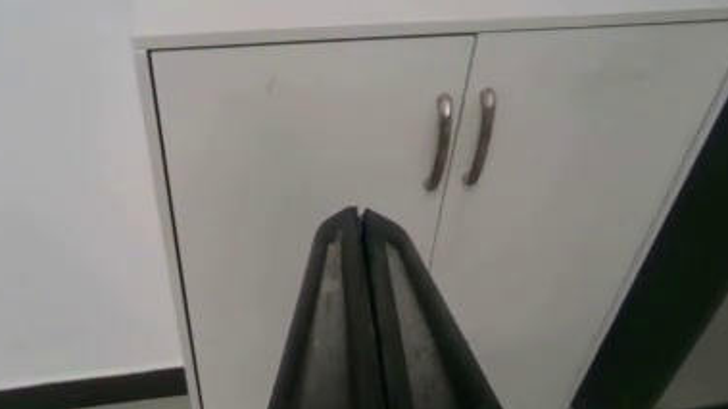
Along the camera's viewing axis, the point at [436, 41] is 47.2 cm out.
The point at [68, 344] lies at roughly 90.9 cm from the camera.
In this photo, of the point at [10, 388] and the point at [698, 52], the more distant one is the point at [10, 388].
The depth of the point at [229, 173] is 47.8 cm.
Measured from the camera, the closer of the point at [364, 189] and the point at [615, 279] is the point at [364, 189].
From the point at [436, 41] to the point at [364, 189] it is 13.1 cm.
